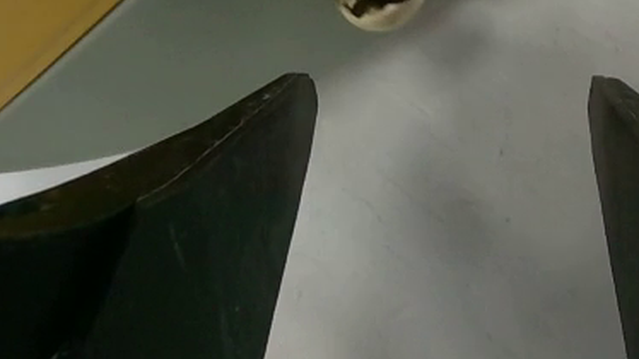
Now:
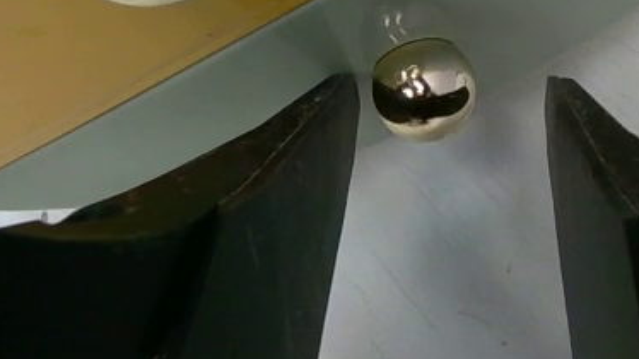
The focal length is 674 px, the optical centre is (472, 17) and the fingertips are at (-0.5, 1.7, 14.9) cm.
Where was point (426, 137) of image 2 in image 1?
[382, 21]
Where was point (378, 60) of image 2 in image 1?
out of view
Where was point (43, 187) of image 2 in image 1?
[26, 145]
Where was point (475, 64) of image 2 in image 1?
out of view
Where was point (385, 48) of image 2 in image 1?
out of view
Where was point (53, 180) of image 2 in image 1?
[33, 137]
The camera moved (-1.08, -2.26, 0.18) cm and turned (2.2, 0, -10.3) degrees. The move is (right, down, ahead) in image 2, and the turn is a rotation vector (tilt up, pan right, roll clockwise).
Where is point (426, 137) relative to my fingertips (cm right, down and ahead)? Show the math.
In image 1: (382, 21)
Lens distortion: small
With the camera's turn undone = (382, 21) rotated by (-2.2, 0, 10.3) degrees = (380, 31)
Parallax in y = 31 − 137 = -106 px
Pixels from centre = 31 − 17 = 14 px
Depth = (focal length × move down − pixels from centre × move ahead) / parallax = (674 × (-2.26) − 14 × 0.18) / (-106) = (-1523.24 − 2.52) / (-106) = -1525.76 / (-106) = 14.4 cm
Right of the camera = (x − centre x) × depth / focal length = (426 − 472) × 14.4 / 674 = -1.0 cm
Down from the camera = (y − centre y) × depth / focal length = (137 − 17) × 14.4 / 674 = 2.6 cm
From the fingertips = (right, down, depth) − fingertips = (-1.0, 2.6, 14.4) − (-0.5, 1.7, 14.9) = (-0.5, 0.9, -0.5) cm
Between the fingers? yes
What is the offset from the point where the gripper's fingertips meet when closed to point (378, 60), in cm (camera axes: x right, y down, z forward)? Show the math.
In image 1: out of view, so can't triangulate
Depth ≈ 13.6 cm
Right of the camera = (x − centre x) × depth / focal length = (378 − 472) × 13.6 / 674 = -1.9 cm
Down from the camera = (y − centre y) × depth / focal length = (60 − 17) × 13.6 / 674 = 0.9 cm
From the fingertips = (right, down, depth) − fingertips = (-1.9, 0.9, 13.6) − (-0.5, 1.7, 14.9) = (-1.4, -0.8, -1.3) cm
Between the fingers? maybe
